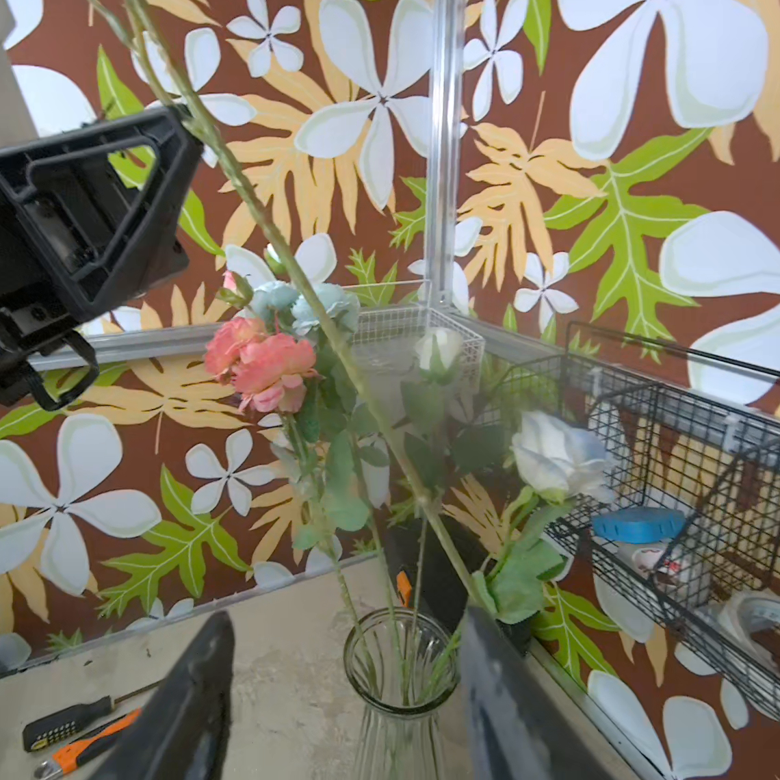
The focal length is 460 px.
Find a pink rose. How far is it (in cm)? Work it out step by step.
Position in the image: (243, 330)
Edge pixels: (209, 372), (254, 318)
Span in the image = sqrt((254 - 209)^2 + (372 - 318)^2) = 70 px
Actual span: about 6.1 cm
Distance = focal length * actual span / span in the image = 460 * 6.1 / 70 = 40.1 cm
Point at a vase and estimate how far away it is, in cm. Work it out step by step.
Position in the image: (398, 674)
Edge pixels: (358, 695), (451, 695)
Span in the image = 451 - 358 = 93 px
Actual span: about 7.2 cm
Distance = focal length * actual span / span in the image = 460 * 7.2 / 93 = 35.6 cm
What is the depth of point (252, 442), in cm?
73.4
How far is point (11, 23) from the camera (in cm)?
19.0
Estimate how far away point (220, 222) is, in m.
0.62
